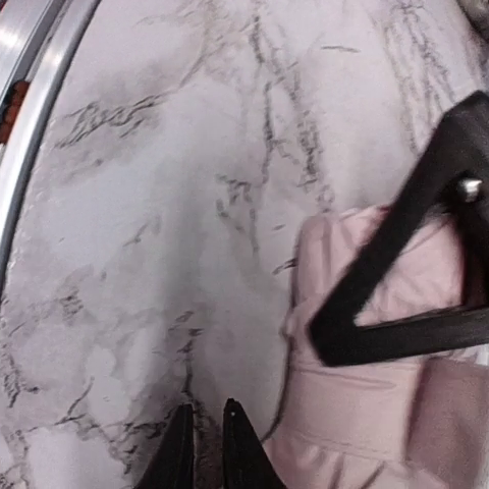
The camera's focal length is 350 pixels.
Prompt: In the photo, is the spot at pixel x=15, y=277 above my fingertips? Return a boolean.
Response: True.

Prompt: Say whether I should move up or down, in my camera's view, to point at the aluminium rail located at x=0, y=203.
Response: That's a move up.

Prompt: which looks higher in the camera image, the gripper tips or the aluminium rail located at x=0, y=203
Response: In the camera image, the aluminium rail located at x=0, y=203 appears higher than the gripper tips.

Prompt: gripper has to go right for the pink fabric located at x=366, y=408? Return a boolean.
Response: true

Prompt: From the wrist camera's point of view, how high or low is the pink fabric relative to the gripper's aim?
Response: That's 0.3 in up, gripper frame.

